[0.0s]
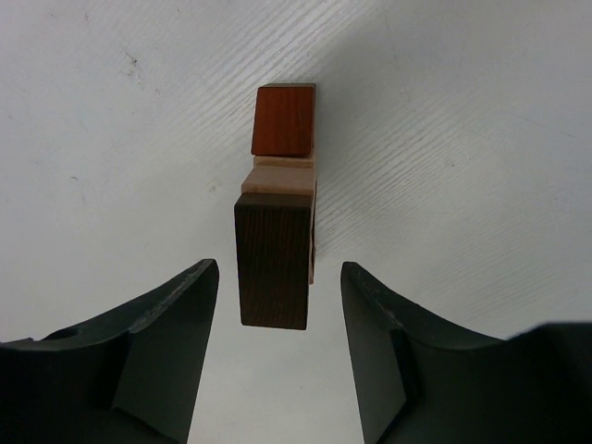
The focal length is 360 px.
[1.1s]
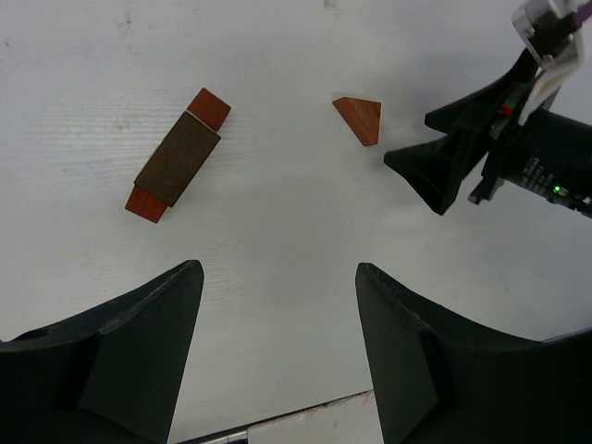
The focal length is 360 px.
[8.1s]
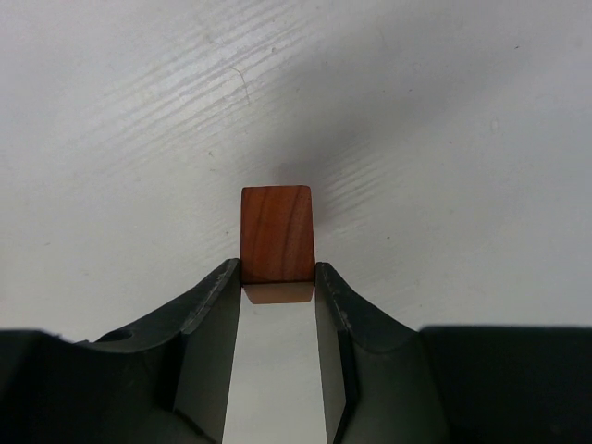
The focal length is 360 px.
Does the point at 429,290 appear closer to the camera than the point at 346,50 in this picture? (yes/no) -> no
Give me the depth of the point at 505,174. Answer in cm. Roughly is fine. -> 19 cm
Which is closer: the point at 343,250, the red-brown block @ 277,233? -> the red-brown block @ 277,233
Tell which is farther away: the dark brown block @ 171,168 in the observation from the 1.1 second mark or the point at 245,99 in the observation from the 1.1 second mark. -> the point at 245,99 in the observation from the 1.1 second mark
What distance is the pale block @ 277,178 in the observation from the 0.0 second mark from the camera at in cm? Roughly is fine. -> 16 cm
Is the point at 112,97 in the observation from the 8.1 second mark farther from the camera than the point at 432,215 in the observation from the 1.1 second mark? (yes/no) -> no
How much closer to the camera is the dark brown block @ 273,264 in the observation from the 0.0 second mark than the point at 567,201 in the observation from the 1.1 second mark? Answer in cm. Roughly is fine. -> 10 cm
